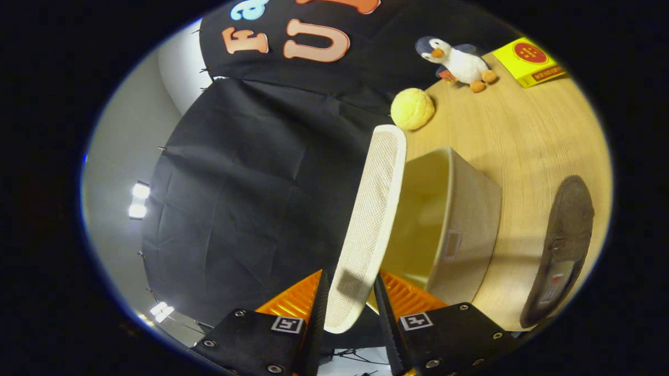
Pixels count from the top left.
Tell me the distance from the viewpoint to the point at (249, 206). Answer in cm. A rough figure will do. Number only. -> 90
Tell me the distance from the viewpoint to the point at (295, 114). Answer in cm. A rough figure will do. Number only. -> 106
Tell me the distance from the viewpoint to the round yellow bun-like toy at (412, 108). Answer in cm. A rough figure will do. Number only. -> 52
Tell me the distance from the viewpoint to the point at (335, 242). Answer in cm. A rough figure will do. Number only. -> 98
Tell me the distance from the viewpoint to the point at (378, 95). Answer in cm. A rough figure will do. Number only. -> 98
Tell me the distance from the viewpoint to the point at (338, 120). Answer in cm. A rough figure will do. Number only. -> 109
